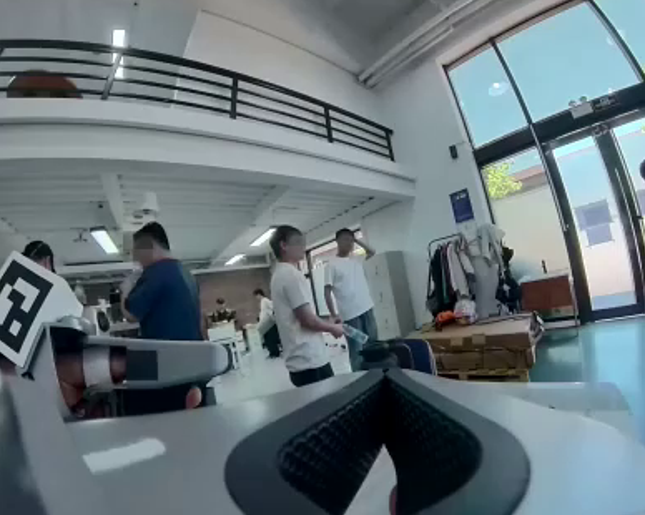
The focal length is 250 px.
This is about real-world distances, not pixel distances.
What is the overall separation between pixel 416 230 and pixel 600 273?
266.1cm

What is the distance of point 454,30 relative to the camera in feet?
8.962

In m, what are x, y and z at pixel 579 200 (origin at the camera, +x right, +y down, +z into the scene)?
(2.976, -0.690, 1.953)

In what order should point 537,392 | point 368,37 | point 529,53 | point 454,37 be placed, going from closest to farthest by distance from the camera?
1. point 537,392
2. point 529,53
3. point 454,37
4. point 368,37

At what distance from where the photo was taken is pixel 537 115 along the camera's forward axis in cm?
219.6

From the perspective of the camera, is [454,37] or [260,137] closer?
[260,137]

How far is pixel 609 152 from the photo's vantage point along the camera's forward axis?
1.557m

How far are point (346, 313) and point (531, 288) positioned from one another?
214.0cm

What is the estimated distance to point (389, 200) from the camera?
4120 millimetres

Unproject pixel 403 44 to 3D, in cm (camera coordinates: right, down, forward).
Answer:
(106.6, -337.5, 308.7)

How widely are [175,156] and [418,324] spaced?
381.8 centimetres

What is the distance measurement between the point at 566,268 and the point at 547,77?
8.508 ft

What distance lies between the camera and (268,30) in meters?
2.949

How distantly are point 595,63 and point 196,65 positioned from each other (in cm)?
468.7

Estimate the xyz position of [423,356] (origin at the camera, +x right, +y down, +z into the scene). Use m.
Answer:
(0.452, 0.473, 1.073)

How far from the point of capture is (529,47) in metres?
2.075

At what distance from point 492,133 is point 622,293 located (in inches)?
107.50

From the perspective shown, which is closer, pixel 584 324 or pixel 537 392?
pixel 537 392

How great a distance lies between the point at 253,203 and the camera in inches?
150.92

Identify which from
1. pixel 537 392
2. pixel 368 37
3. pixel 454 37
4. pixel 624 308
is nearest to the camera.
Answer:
pixel 537 392

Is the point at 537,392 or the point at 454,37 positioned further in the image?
the point at 454,37

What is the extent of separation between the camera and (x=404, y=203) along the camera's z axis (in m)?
3.868

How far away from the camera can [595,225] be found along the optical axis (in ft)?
5.956
